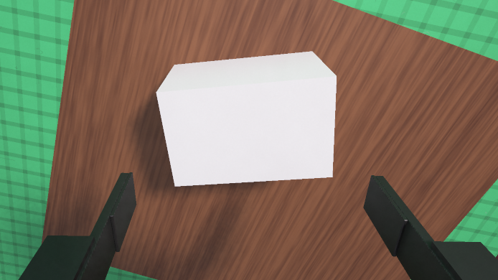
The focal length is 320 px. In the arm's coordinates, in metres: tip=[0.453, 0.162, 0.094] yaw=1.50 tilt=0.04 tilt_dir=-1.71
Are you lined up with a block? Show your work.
Block: pixel (249, 119)
Going straight down, the gripper lands at: (246, 142)
Gap right in the picture ≈ 0.001 m
Gap up in the picture ≈ 0.013 m
Picture right, in the arm's axes = (cos(yaw), sin(yaw)) = (cos(1.50), sin(1.50)) = (0.071, 0.997)
Picture up, in the arm's axes = (-sin(yaw), cos(yaw)) = (-0.997, 0.071)
Move = gap right × picture right + gap up × picture up = 0.001 × (0.071, 0.997) + 0.013 × (-0.997, 0.071) = (-0.013, 0.002) m
New position = tip + move = (0.453, 0.162) + (-0.013, 0.002) = (0.440, 0.164) m
Distance to move = √((-0.013)² + 0.002²) = 0.013 m
Lined up (within 0.02 m)? 0.013 < 0.02, so yes
